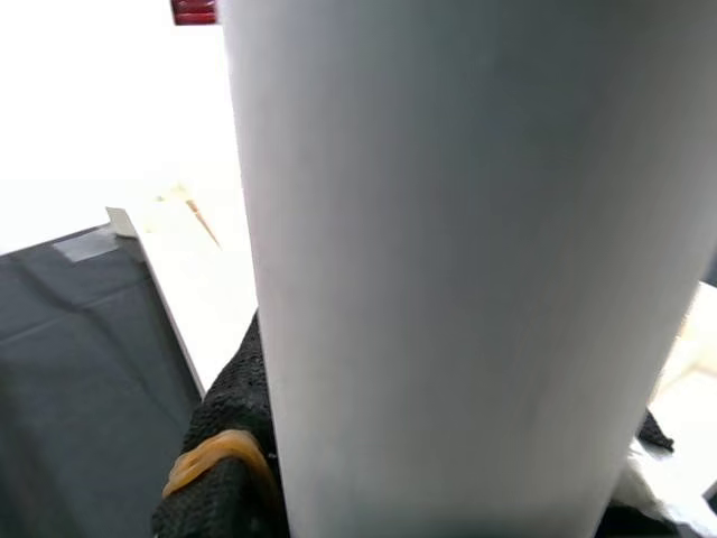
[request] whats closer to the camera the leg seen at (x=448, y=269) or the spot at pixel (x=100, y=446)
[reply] leg seen at (x=448, y=269)
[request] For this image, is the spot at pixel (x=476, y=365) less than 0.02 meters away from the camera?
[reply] No.
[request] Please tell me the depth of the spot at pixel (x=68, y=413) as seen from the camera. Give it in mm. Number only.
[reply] 256
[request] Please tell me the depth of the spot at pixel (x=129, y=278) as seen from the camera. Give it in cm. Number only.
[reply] 36.4
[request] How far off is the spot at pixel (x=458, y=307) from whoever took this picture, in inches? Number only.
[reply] 1.8
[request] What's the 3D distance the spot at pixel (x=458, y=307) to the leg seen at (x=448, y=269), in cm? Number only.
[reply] 0.4
